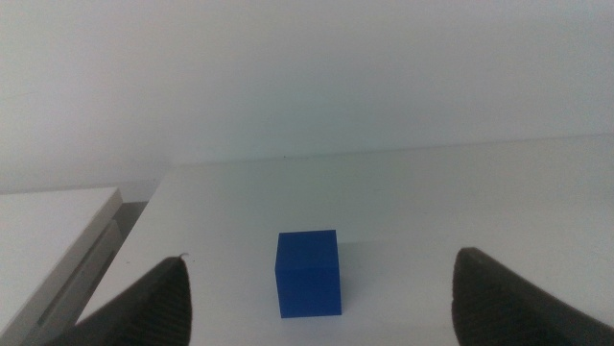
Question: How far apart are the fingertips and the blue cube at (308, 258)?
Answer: 23.0 cm

